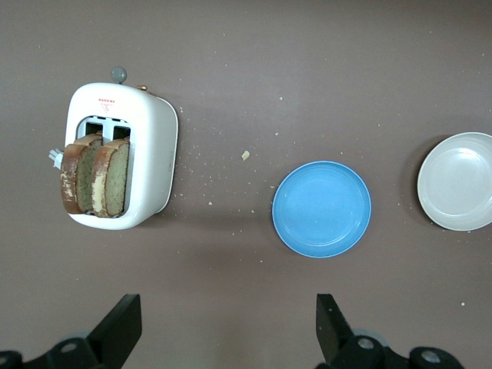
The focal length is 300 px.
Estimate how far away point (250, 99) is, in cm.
58.9
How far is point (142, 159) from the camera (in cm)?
44.5
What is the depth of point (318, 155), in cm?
60.5
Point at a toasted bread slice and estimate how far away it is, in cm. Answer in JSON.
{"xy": [79, 154], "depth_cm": 38.4}
